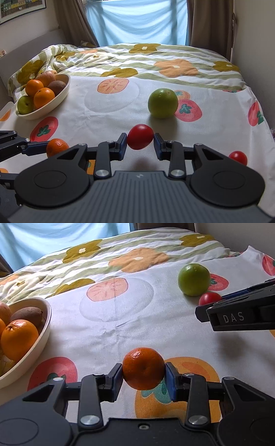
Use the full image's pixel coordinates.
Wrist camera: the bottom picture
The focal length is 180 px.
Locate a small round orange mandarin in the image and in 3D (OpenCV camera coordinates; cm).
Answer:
(143,368), at (0.4, 2.5, 13.5)

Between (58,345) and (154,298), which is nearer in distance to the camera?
(58,345)

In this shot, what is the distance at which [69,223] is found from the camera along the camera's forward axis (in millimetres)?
1256

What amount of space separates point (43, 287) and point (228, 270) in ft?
2.827

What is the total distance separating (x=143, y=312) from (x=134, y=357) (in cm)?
13.8

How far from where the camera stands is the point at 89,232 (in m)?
1.358

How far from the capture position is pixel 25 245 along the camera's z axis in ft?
4.121

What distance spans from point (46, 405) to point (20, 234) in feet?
5.671

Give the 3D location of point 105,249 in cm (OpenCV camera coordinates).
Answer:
(-19.3, -50.5, 99.7)

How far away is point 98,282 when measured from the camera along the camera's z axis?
1.188ft

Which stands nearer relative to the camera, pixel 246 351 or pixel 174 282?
pixel 246 351

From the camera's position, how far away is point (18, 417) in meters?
0.057

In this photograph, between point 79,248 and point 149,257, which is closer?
point 149,257

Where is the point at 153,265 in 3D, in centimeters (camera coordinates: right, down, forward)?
(6.9, -31.1, 78.0)

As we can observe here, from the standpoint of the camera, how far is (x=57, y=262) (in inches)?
40.71

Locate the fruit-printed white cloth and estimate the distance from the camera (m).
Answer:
(117,328), 0.253 m

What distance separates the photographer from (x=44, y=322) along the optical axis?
27.0 cm

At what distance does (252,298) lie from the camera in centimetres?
9.2

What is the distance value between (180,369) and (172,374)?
3.11 inches
